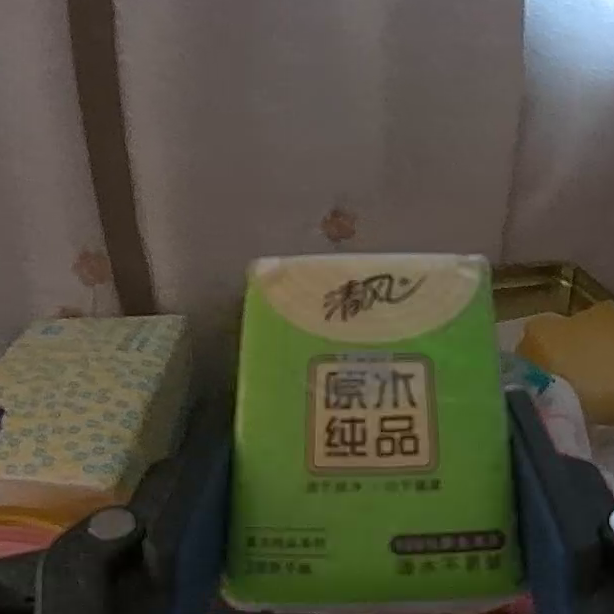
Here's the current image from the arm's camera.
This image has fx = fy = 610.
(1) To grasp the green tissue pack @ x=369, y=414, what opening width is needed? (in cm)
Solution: About 4.5cm
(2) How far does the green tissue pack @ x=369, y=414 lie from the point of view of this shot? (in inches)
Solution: About 3.9in
